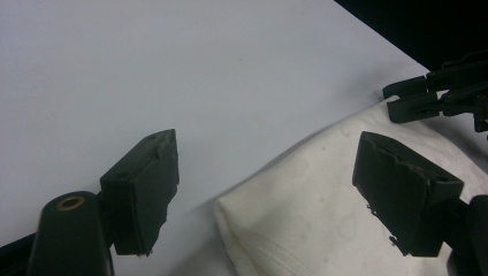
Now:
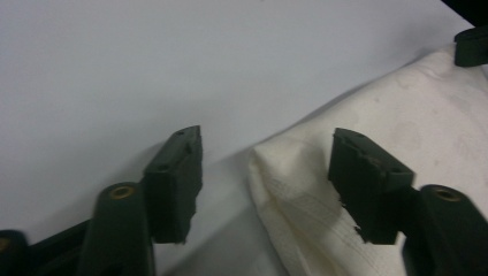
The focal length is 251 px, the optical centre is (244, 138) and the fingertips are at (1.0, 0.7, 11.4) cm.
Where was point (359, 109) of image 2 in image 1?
[308, 157]
